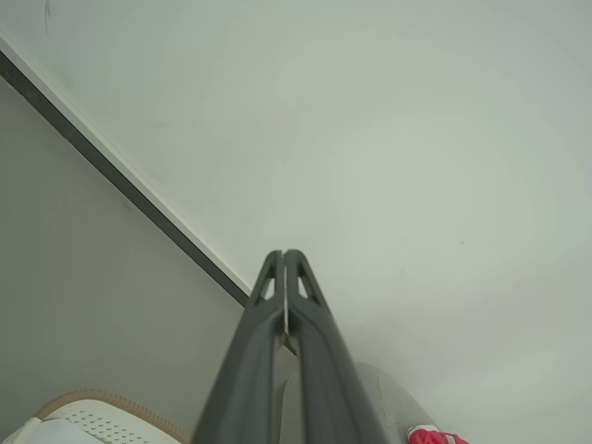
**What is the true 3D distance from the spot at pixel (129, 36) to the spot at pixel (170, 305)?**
My estimate is 541 millimetres.

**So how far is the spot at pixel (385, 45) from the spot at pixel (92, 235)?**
roughly 656 millimetres

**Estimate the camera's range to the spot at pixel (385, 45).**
Roughly 529 millimetres from the viewpoint.

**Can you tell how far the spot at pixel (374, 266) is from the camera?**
About 777 millimetres.

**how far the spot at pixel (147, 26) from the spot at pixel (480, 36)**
About 571 millimetres.

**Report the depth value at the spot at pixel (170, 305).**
That's 656 millimetres.

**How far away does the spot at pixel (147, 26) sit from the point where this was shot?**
About 516 millimetres.

